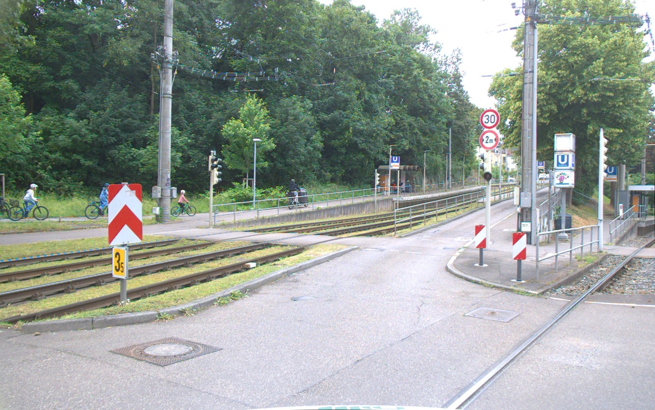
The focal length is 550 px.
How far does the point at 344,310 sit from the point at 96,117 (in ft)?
110

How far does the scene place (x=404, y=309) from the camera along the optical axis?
806 centimetres

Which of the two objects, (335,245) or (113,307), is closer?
(113,307)

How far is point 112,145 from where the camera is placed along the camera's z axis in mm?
39944

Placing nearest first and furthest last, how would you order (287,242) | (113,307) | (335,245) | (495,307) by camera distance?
(113,307) → (495,307) → (335,245) → (287,242)

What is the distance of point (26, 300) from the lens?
9002mm

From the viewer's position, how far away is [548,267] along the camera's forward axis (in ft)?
42.5

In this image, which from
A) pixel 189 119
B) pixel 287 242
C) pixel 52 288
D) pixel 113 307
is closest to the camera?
pixel 113 307

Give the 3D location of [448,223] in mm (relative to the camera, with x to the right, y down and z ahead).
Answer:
(5377, 966, 25651)

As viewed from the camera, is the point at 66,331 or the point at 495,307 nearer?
the point at 66,331

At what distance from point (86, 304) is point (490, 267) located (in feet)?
27.3

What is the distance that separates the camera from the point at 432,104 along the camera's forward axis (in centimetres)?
5831

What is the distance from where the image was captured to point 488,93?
37114 millimetres

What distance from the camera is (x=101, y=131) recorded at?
1455 inches

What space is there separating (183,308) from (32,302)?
3083 millimetres

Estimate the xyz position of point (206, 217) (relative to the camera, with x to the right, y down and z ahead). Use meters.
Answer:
(-6.49, 0.77, 28.21)

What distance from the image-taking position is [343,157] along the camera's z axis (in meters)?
46.9

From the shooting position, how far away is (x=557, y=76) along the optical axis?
30.8 m

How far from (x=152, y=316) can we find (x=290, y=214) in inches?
938

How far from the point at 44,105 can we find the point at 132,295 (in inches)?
1436

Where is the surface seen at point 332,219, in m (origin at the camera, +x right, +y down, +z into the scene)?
(0.00, 1.04, 34.17)

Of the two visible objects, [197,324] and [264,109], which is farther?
[264,109]

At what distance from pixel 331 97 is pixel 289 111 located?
10234 mm
